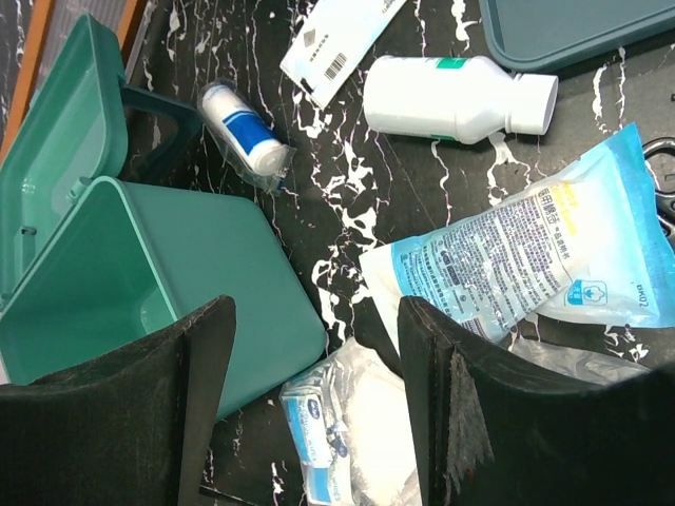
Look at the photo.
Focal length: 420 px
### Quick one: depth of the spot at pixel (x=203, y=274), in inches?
9.7 in

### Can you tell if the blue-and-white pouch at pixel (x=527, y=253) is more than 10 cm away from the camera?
Yes

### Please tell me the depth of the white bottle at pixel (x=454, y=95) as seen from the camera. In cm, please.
21.4 cm

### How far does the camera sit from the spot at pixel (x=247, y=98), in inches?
13.5 in

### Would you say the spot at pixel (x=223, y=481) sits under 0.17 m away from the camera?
No

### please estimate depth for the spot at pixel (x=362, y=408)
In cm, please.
28.4 cm

